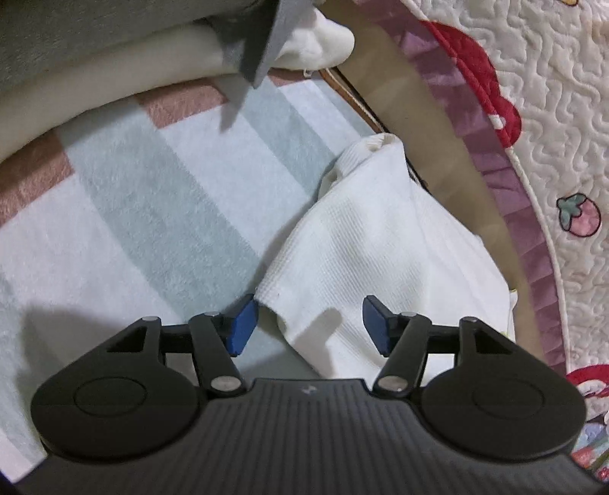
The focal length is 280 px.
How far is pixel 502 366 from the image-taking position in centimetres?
6.1

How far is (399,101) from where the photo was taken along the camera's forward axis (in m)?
0.318

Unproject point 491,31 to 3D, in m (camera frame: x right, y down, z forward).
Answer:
(0.201, -0.230, 0.200)

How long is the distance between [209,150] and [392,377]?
186 millimetres

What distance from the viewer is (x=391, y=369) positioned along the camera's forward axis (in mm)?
69

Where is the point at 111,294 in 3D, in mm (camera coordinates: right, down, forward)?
(-106, 29, 126)

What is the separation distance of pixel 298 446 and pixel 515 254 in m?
0.414

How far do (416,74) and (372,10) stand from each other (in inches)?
3.78

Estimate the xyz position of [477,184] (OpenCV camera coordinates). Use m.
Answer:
(0.219, -0.072, 0.319)

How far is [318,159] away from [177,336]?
8.29 inches

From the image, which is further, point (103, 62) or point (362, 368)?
point (362, 368)

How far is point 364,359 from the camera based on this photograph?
0.173 meters

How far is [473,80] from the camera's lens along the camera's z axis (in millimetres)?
247

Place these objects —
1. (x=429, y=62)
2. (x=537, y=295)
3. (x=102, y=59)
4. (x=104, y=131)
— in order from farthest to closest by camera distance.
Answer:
(x=537, y=295), (x=429, y=62), (x=104, y=131), (x=102, y=59)

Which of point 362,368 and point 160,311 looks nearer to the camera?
point 160,311

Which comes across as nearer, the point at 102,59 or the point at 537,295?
the point at 102,59

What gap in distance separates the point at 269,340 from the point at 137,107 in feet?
0.612

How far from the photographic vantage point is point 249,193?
0.663 ft

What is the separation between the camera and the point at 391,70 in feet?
0.977

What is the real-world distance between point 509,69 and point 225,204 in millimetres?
327

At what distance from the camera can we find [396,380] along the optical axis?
6.4 centimetres

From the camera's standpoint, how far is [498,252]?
0.348 m

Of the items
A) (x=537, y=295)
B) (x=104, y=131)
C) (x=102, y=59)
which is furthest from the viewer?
(x=537, y=295)
